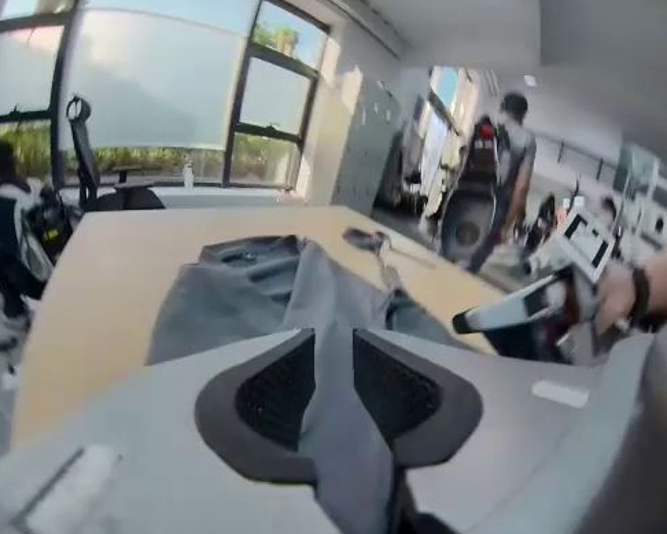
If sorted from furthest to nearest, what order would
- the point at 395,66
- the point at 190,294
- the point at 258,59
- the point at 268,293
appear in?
the point at 395,66 > the point at 258,59 > the point at 268,293 > the point at 190,294

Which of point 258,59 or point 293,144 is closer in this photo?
point 258,59

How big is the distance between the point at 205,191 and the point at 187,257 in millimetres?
1767

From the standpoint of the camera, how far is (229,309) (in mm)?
281

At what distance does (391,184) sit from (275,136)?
189.0 cm

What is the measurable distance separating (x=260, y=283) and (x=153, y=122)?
207.1 centimetres

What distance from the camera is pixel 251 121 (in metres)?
1.73

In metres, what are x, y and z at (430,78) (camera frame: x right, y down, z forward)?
(1.842, -3.372, 2.658)

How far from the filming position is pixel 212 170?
1803 millimetres

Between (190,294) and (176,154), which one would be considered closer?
(190,294)

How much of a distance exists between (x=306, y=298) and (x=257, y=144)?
226.7 centimetres

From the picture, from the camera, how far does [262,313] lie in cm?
30.5

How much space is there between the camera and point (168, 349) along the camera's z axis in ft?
0.64

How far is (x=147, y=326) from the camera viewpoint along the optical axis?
223 millimetres

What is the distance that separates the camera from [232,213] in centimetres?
58.3

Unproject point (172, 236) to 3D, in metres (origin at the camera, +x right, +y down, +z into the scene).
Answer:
(-0.369, -0.057, 0.399)

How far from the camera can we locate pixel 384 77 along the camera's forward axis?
2079mm

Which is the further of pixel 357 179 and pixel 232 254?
pixel 357 179

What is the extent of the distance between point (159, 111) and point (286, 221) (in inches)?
73.09

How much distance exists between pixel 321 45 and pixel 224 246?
2760mm

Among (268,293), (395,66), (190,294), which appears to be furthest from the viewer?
(395,66)

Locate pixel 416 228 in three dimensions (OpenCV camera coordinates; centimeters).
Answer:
(119.3, -52.7, 282.1)

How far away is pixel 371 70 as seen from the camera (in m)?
1.89
